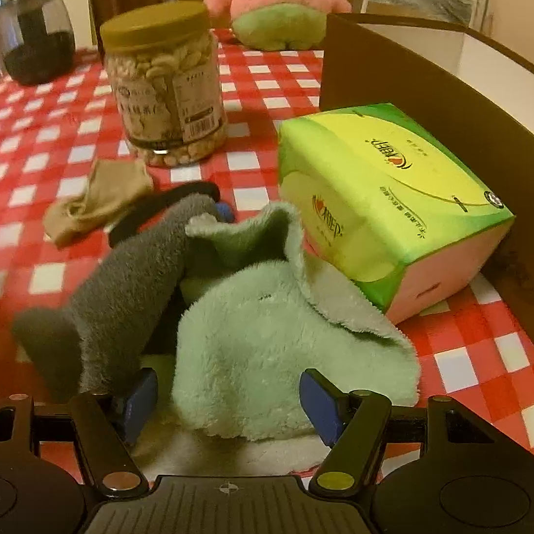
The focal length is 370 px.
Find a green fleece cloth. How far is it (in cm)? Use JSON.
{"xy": [273, 313], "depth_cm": 17.1}
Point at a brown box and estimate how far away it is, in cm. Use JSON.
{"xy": [485, 86], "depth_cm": 33.7}
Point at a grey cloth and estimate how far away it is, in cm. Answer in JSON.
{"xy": [116, 308], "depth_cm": 14.0}
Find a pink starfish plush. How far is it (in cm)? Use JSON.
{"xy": [276, 9], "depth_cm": 40.5}
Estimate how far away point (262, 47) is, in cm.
46.7
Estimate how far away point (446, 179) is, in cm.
17.0
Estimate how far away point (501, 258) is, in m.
0.209
